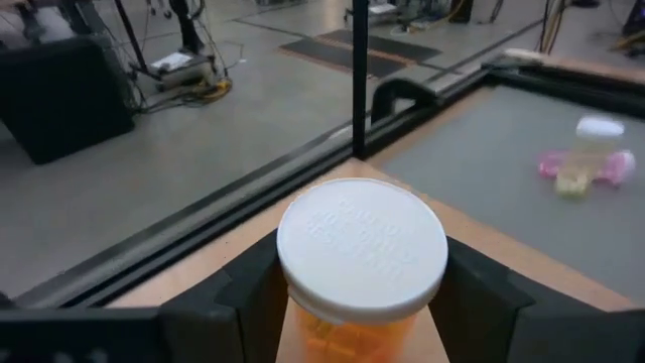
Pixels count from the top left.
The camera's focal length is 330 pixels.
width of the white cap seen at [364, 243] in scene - 4 cm
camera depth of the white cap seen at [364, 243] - 8 cm
